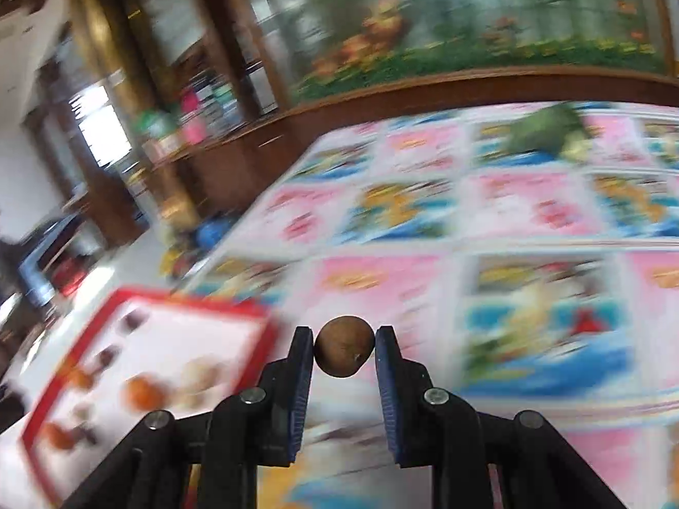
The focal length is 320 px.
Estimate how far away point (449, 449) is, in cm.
5.4
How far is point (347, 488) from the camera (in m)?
0.14
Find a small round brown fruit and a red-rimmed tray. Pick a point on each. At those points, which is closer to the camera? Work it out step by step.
Small round brown fruit: pixel (344, 344), depth ≈ 11.9 cm
Red-rimmed tray: pixel (180, 332), depth ≈ 28.0 cm
Comparison: 11.9 < 28.0
Closer: small round brown fruit
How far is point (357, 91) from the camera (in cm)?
118.8
